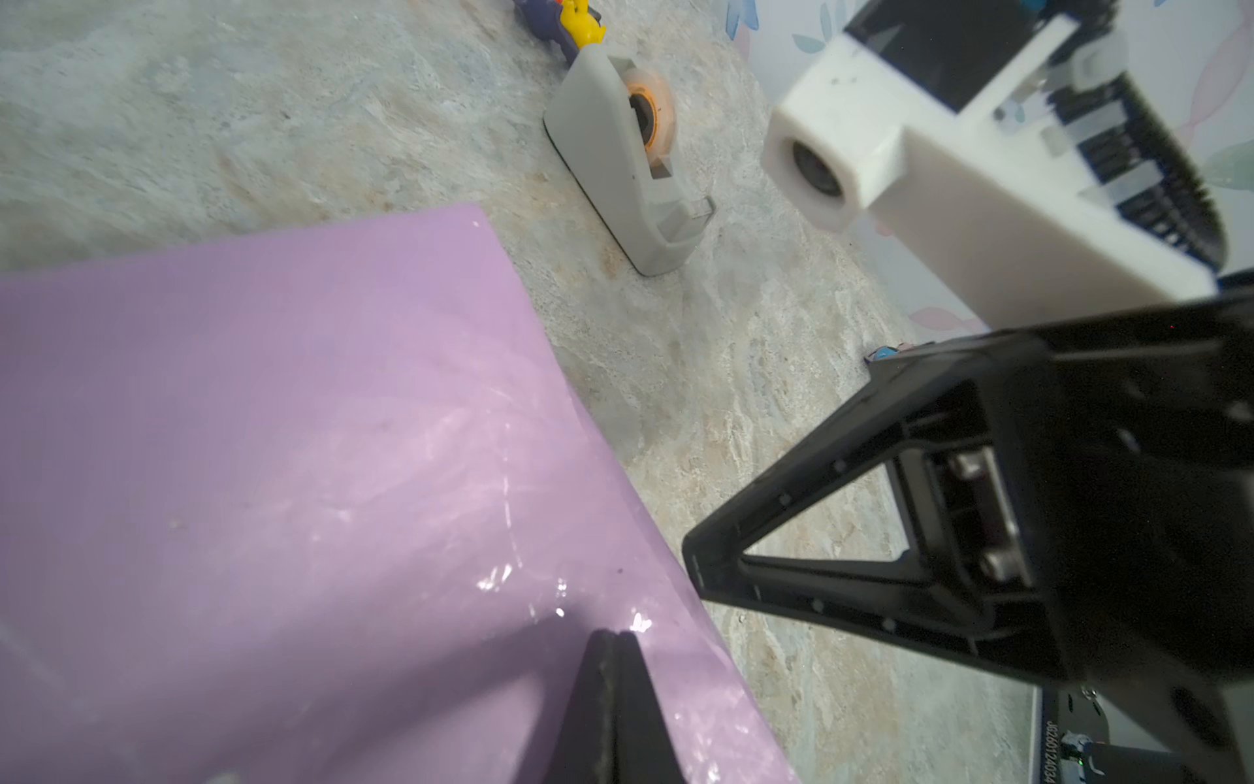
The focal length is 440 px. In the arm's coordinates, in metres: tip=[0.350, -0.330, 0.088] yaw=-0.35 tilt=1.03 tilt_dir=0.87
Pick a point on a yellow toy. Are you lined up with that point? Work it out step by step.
Yellow toy: pixel (581, 25)
Spot straight below the gripper: (498, 651)
Error right in the image: about 0.008 m
Error up in the image: about 0.345 m
Image right, in the arm's axes = (cos(yaw), sin(yaw)) = (cos(-0.35), sin(-0.35)) = (0.939, -0.343)
Image up, in the arm's axes = (-sin(yaw), cos(yaw)) = (0.343, 0.939)
Move = error right * image right + error up * image up = 0.008 * (0.939, -0.343) + 0.345 * (0.343, 0.939) = (0.126, 0.321) m
Goal = tip + move = (0.350, -0.330) + (0.126, 0.321) = (0.476, -0.009) m
Length of the move = sqrt(0.126^2 + 0.321^2) = 0.345 m
Lined up (within 0.02 m)? 0.345 >= 0.02, so no
